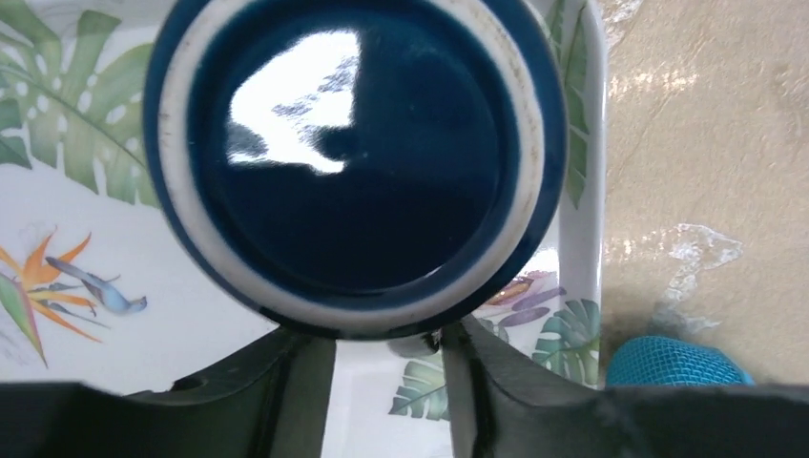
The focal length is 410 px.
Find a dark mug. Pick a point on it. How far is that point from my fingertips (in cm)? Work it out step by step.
Where the fingertips would meet: at (388, 300), depth ≈ 14.8 cm
Dark mug: at (355, 133), depth ≈ 7.6 cm
Ahead = object depth - fingertip depth = 7.6 - 14.8 = -7.2 cm
Right of the fingertips ≈ -0.2 cm
Down from the fingertips ≈ -4.3 cm
Straight-line distance = √(ahead² + right² + down²) = √((-7.2)² + (-0.2)² + (-4.3)²) = 8.4 cm
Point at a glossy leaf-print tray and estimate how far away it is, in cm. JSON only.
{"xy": [119, 320], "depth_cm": 18.5}
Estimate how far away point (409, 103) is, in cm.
7.4
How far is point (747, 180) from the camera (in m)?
0.164
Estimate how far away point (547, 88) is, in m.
0.073
